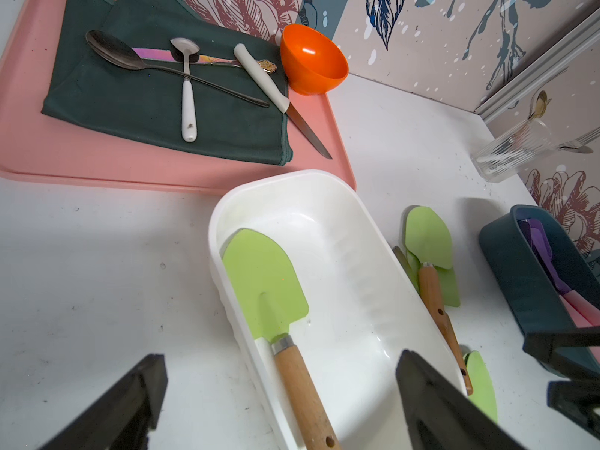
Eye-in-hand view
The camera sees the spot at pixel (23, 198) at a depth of 0.183 metres.
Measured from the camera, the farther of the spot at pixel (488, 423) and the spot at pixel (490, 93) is the spot at pixel (490, 93).
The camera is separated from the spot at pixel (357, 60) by 0.560 metres.
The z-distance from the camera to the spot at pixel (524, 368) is 0.377 metres.
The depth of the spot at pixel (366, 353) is 0.270 metres.
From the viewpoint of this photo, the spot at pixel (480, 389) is 0.305 metres away.
